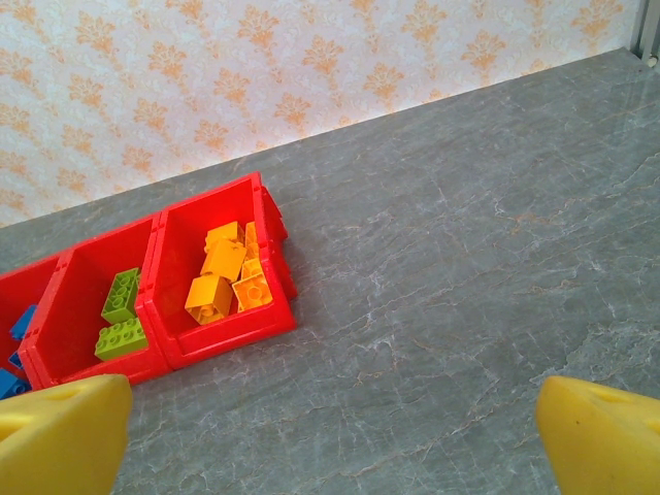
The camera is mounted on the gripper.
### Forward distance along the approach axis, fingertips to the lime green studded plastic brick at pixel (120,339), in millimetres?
approx. 263 mm

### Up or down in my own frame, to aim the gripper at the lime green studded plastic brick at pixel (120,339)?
down

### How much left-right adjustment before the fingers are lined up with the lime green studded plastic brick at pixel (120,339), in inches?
left: 8.8 in

